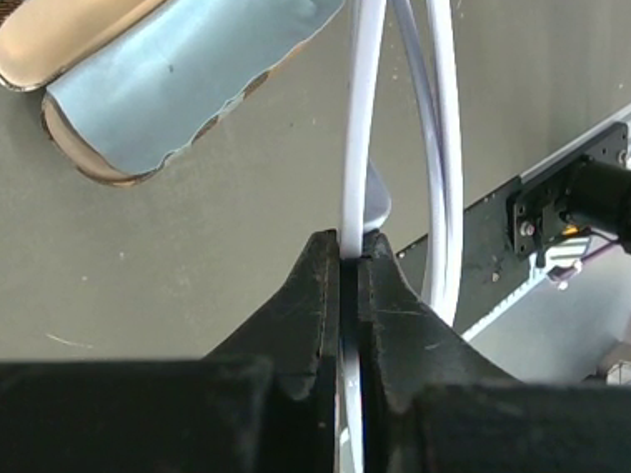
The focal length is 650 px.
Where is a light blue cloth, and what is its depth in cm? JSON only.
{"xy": [137, 99], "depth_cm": 30.0}
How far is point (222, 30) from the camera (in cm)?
31.9
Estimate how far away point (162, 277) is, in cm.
35.8
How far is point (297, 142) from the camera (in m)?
0.398
